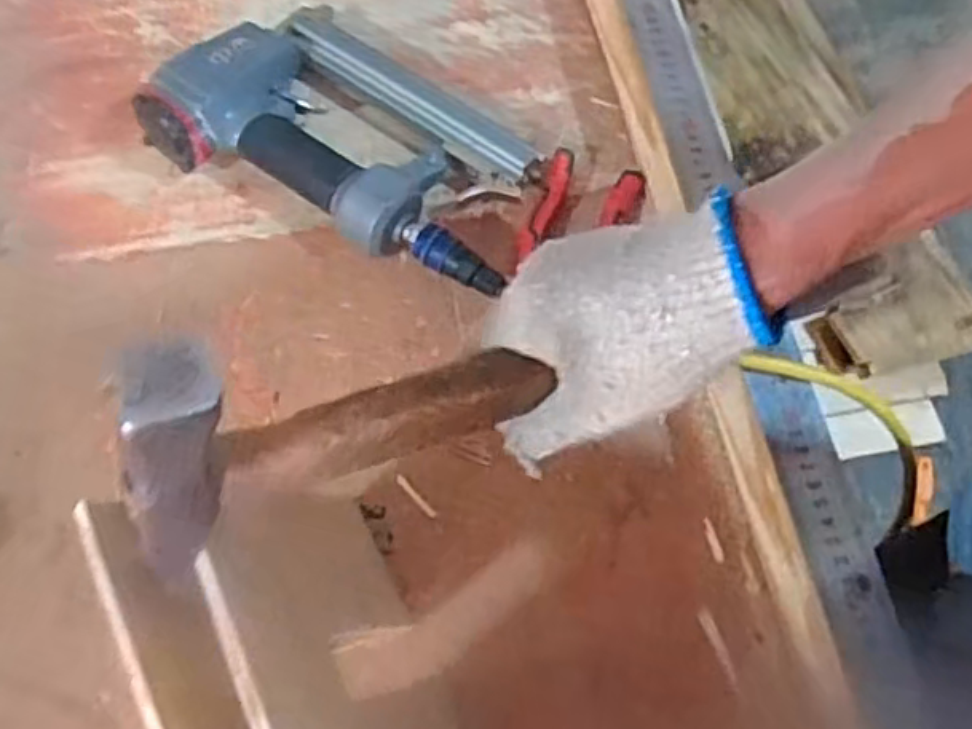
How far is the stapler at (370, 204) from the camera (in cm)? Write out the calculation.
Endpoints: (135, 114), (502, 277)
Physical size: about 27.1 cm
Size in the image = sqrt((502 - 135)^2 + (277 - 114)^2) = 402 px
Focal length: about 930 px
Distance from the camera = focal length * physical size / size in the image = 930 * 27.1 / 402 = 62.7 cm
